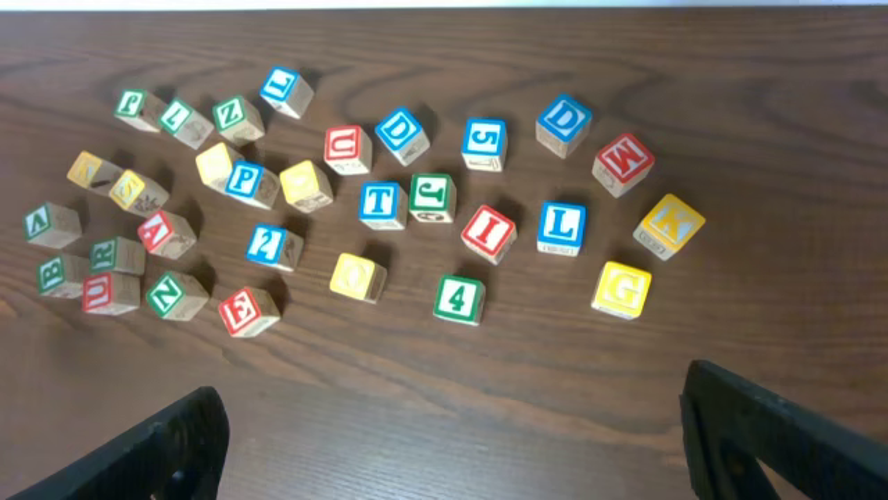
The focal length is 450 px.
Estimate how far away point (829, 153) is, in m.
0.320
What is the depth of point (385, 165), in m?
0.391
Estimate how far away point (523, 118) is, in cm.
37.5
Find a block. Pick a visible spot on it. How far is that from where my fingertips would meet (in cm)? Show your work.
Where the fingertips would meet: pixel (438, 413), depth ≈ 9.5 cm
Block: pixel (668, 228), depth ≈ 30.1 cm
Ahead = object depth - fingertip depth = 30.1 - 9.5 = 20.6 cm
Right of the fingertips ≈ 15.4 cm
Down from the fingertips ≈ -4.8 cm
Distance = √(ahead² + right² + down²) = √(20.6² + 15.4² + (-4.8)²) = 26.2 cm
